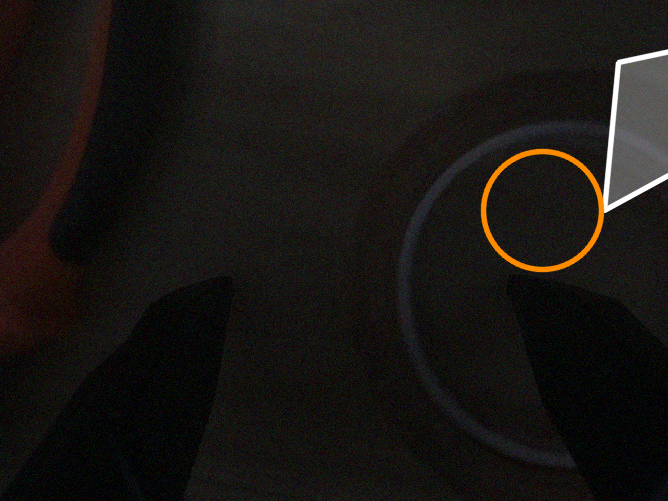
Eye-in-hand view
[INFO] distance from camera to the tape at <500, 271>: 103 mm
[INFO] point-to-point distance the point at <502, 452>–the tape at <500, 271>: 43 mm
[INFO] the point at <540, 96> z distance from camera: 102 mm
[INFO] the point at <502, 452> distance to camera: 96 mm
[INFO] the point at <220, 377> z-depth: 104 mm
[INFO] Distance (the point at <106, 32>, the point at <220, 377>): 85 mm
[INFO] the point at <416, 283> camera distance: 103 mm
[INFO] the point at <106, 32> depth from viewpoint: 91 mm
